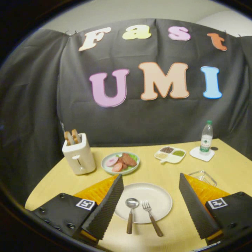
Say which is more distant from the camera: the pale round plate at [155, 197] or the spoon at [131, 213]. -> the pale round plate
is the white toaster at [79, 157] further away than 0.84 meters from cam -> nope
